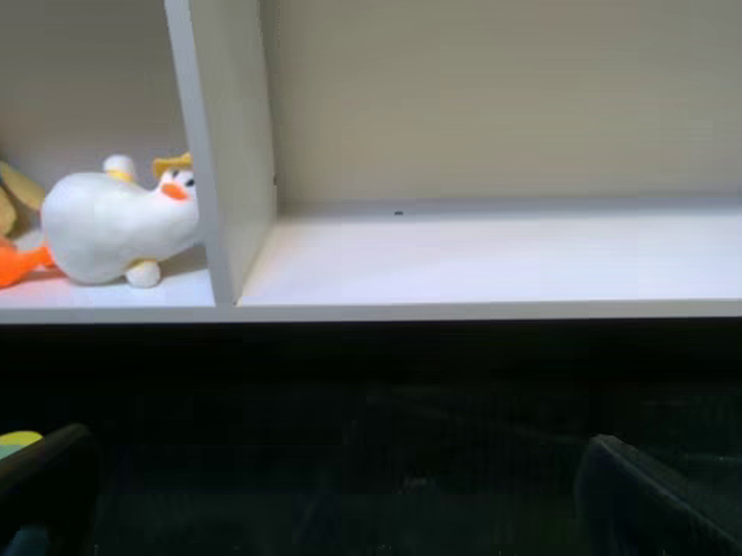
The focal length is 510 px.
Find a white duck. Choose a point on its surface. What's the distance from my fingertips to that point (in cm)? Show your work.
Where the fingertips would meet: at (340, 438), depth: about 9.9 cm
White duck: at (119, 226), depth: about 32.1 cm
Forward = object depth - fingertip depth = 32.1 - 9.9 = 22.2 cm
Right of the fingertips: about -13.9 cm
Down from the fingertips: about -6.6 cm
Total distance = sqrt(forward^2 + right^2 + down^2) = sqrt(22.2^2 + (-13.9)^2 + (-6.6)^2) = 27.0 cm
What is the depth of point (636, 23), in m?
0.40
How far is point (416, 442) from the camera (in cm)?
31.9
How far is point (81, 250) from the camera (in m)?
0.33
